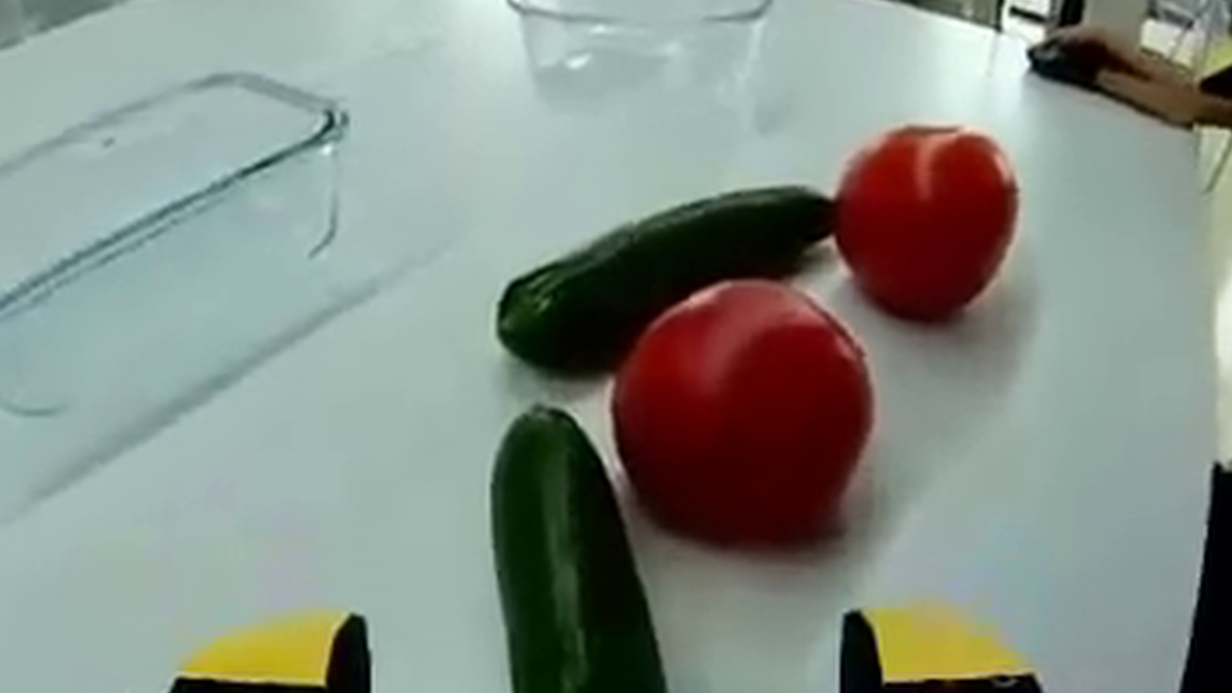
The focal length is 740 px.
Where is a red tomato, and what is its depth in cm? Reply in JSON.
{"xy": [743, 393], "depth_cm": 17.2}
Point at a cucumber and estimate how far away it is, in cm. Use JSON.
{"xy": [589, 684], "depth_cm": 12.9}
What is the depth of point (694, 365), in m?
0.178
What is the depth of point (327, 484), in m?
0.204
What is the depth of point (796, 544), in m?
0.189
